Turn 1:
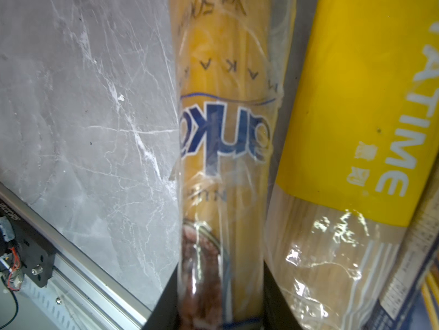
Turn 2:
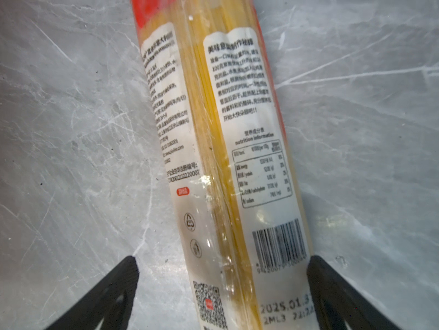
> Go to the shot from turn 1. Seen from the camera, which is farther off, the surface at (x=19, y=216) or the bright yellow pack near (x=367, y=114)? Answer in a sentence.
The surface at (x=19, y=216) is the more distant one.
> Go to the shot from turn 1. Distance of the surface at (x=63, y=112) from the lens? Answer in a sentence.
The depth is 8.6 in.
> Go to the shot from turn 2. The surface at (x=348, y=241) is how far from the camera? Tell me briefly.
About 4.6 in from the camera.
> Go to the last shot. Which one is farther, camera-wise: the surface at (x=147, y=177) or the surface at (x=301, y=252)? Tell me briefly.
Looks like the surface at (x=147, y=177).
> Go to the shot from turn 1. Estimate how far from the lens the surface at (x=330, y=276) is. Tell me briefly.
Roughly 4.5 in from the viewpoint.
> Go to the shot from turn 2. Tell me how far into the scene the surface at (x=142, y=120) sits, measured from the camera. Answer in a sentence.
I'd say 5.9 in.
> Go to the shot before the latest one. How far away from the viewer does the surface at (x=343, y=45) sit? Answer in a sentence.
It's 3.7 in away.
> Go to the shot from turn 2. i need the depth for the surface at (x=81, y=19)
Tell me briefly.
6.4 in, roughly.
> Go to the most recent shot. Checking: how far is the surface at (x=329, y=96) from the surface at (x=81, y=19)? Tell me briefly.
8.4 in
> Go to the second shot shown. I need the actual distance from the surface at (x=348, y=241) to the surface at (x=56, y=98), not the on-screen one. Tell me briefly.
10.1 in
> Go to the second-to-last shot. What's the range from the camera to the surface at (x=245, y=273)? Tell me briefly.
Looks like 2.5 in.
